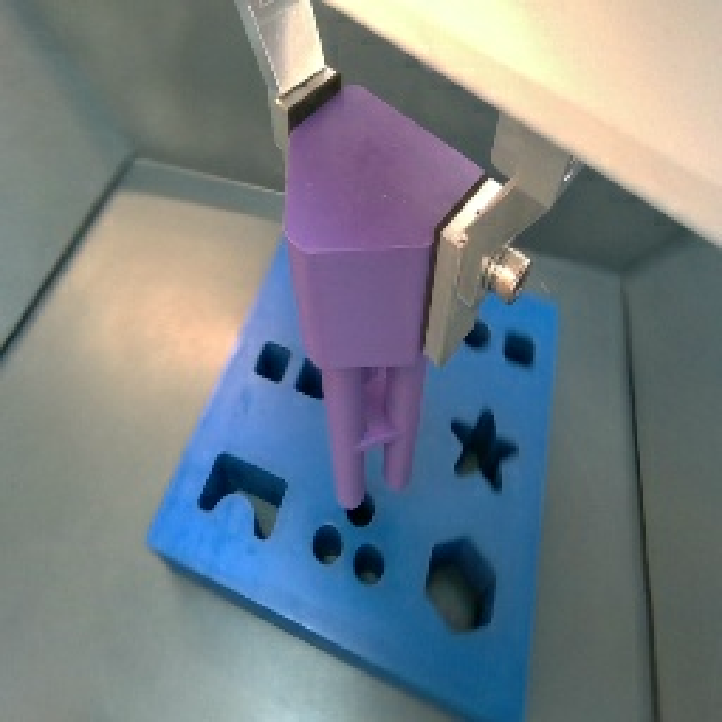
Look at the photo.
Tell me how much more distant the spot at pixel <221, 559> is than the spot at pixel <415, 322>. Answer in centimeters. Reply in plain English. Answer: It's 13.3cm deeper.
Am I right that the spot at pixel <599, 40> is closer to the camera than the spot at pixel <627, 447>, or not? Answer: Yes
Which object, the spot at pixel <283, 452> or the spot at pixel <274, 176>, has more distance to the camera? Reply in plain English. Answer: My answer is the spot at pixel <274, 176>.
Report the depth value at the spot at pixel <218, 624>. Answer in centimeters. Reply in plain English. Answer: Approximately 28.9cm.
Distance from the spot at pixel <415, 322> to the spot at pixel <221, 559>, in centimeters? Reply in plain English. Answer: 19.0cm
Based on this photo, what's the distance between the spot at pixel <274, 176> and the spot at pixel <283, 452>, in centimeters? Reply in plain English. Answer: The distance is about 26.5cm.
